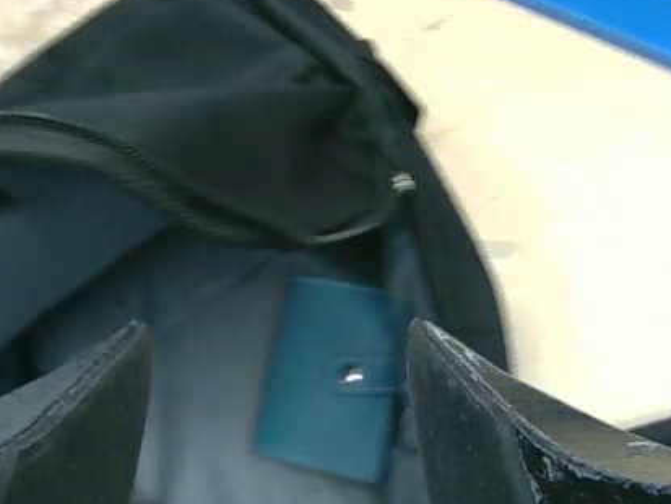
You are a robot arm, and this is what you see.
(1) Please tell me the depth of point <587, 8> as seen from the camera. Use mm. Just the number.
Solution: 466
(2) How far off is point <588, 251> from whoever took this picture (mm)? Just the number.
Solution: 404
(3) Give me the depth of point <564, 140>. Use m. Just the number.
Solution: 0.436
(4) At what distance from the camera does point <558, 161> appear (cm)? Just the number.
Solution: 43.1
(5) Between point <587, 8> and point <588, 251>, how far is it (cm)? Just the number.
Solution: 18.4
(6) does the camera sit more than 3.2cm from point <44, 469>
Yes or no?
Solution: yes
